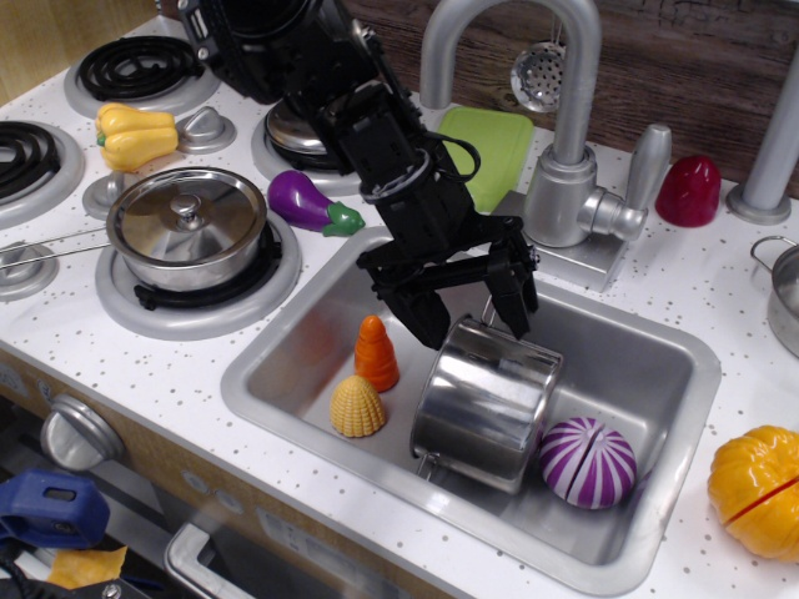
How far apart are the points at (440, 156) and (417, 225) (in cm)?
4.0
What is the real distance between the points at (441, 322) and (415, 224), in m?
0.085
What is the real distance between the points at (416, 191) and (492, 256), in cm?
5.3
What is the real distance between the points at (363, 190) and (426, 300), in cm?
8.7
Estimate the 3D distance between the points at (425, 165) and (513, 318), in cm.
9.6
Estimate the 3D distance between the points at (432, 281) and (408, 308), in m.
0.021
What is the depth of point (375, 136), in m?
0.361
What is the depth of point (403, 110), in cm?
36.1
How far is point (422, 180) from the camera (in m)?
0.370
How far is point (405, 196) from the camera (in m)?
0.376
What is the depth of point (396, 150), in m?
0.365
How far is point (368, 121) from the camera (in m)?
0.357
